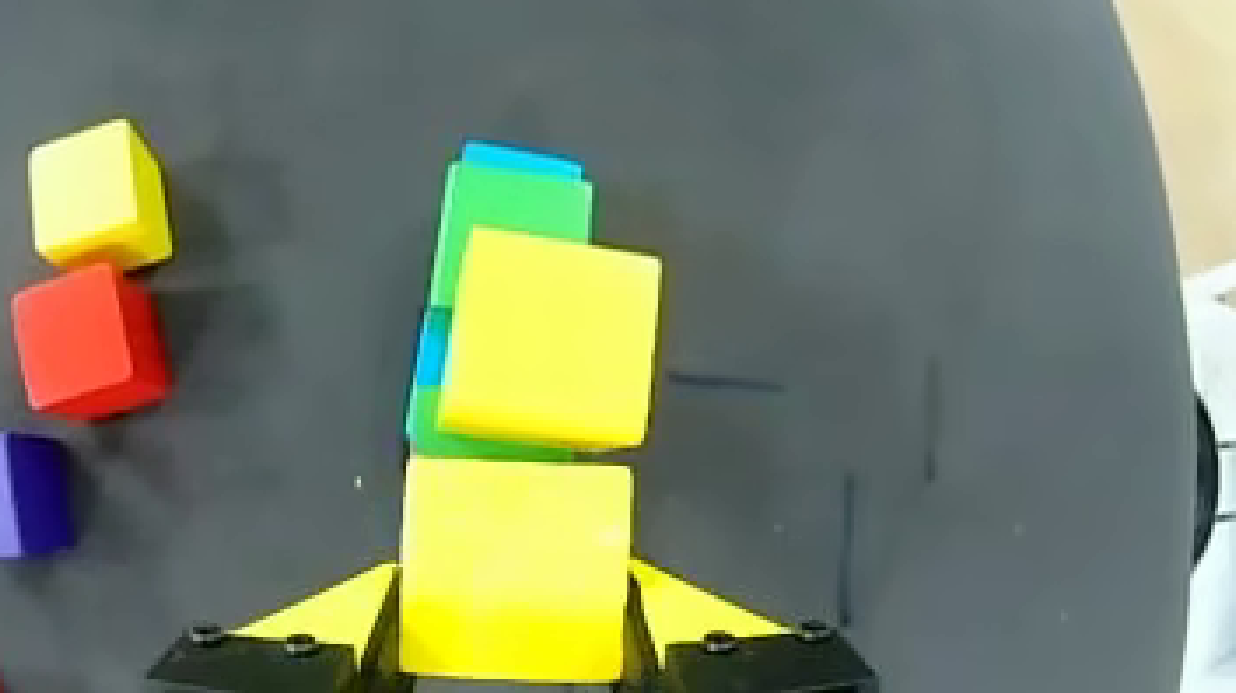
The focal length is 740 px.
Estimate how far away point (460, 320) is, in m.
0.11
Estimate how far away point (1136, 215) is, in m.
0.26
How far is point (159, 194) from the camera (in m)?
0.19
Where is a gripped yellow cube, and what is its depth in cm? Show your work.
Pixel: (516, 561)
Endpoints: (400, 572), (632, 572)
Size in the image = 632 − 400 = 232 px
Physical size ≈ 3.2 cm
Depth = focal length × physical size ÷ size in the image = 740 × 3.2 ÷ 232 = 10.2 cm
